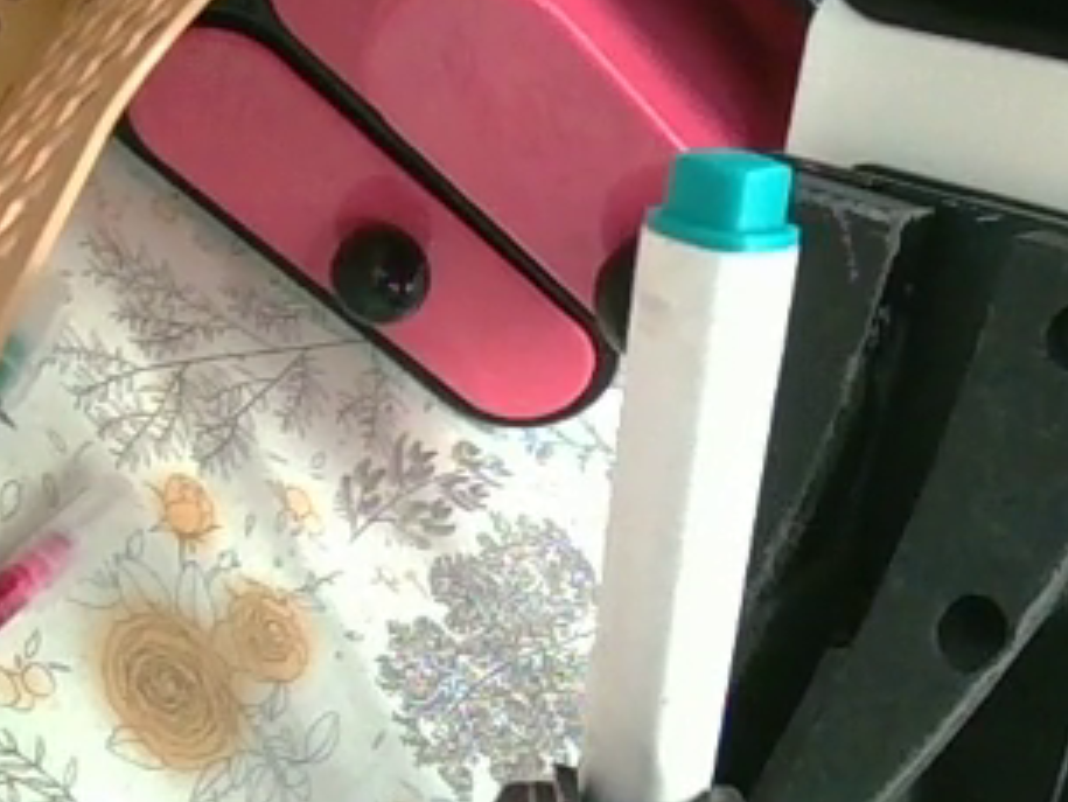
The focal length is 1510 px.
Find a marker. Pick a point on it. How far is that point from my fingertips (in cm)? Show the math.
Where the fingertips would meet: pixel (632, 801), depth ≈ 14.9 cm
Marker: pixel (705, 306), depth ≈ 12.4 cm
Forward = object depth - fingertip depth = 12.4 - 14.9 = -2.5 cm
Right of the fingertips ≈ 0.6 cm
Down from the fingertips ≈ -4.4 cm
Straight-line distance = sqrt(forward^2 + right^2 + down^2) = sqrt((-2.5)^2 + 0.6^2 + (-4.4)^2) = 5.1 cm
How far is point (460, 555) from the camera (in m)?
0.494
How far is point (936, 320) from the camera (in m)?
0.168
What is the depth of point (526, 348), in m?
0.504
